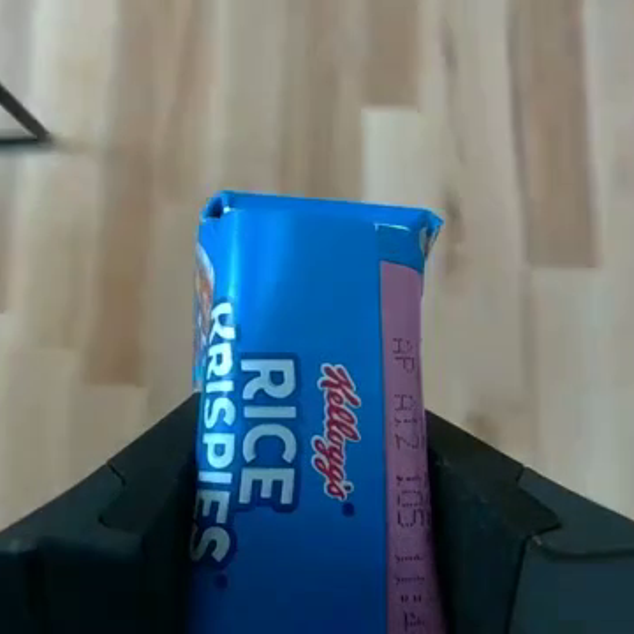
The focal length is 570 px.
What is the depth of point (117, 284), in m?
0.357
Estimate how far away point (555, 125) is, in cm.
34.0
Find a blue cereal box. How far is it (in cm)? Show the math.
Position in the image: (312, 508)
Opposite edges: (199, 412), (423, 412)
Size in pixels = 423 - 199 = 224 px
Physical size ≈ 3.1 cm
Depth = focal length * physical size / size in pixels = 570 * 3.1 / 224 = 7.9 cm
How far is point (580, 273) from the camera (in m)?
0.326
